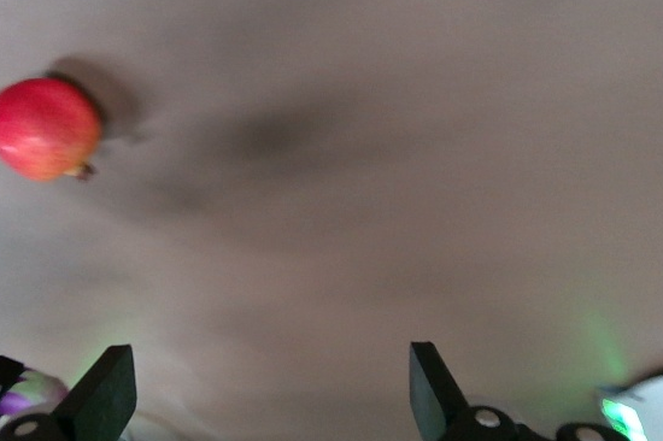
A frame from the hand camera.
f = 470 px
lateral correction for the red fruit seen at (43, 128) - left 0.17 m
fingers-to-red fruit seen at (43, 128) vertical offset, gripper frame - up 0.08 m
